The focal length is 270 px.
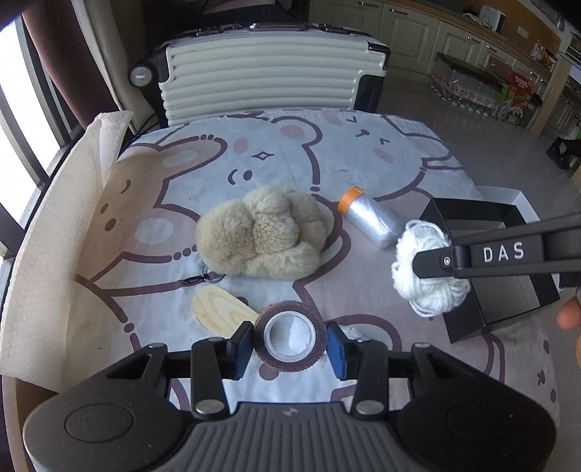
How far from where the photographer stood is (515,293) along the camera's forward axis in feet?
1.05

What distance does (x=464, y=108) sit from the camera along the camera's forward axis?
1084mm

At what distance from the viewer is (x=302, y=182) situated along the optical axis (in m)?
0.41

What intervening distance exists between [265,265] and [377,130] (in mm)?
419

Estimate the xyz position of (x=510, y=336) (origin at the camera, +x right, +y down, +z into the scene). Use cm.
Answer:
(31.7, 10.3, 28.3)

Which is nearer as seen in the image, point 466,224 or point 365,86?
point 466,224

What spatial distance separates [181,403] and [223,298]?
0.409ft

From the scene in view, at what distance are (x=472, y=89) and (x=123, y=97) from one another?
60.88 inches

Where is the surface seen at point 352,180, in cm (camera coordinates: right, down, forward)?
(10.2, -13.7, 41.5)

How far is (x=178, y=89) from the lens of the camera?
429 millimetres

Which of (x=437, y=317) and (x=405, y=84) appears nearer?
(x=437, y=317)

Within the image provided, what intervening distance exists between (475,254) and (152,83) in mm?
603

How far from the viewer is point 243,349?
0.12 meters

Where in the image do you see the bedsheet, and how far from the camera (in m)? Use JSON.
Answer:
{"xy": [291, 152], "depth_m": 0.447}

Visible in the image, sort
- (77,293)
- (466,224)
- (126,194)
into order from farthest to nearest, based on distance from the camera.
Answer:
(126,194), (466,224), (77,293)

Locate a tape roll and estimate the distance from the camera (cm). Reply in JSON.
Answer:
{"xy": [289, 336], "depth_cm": 14.4}

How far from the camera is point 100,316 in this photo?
29.0 centimetres

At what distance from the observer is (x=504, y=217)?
1.150ft

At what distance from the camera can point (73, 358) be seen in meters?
0.26
